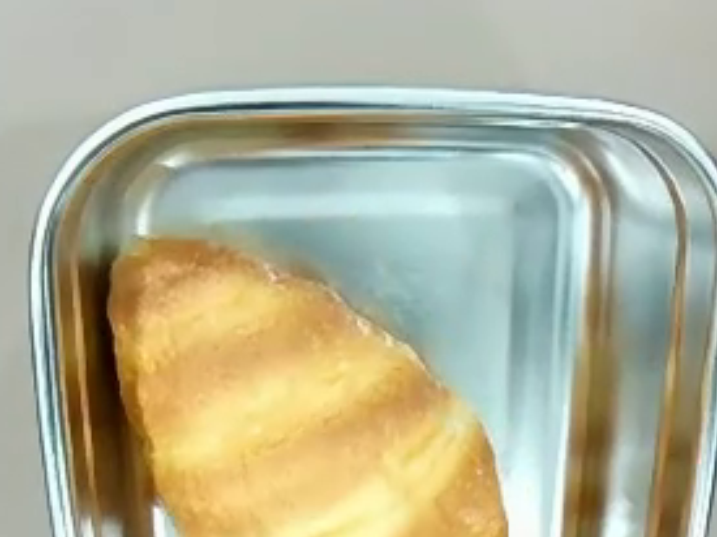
camera-to-steel container near (658, 194) distance: 18.2 cm
lens-to-bread near (316, 486) distance: 17.4 cm
pixel (131, 368) distance to camera: 17.9 cm
pixel (139, 491) distance from lens: 20.4 cm
pixel (1, 202) distance from viewpoint: 20.2 cm
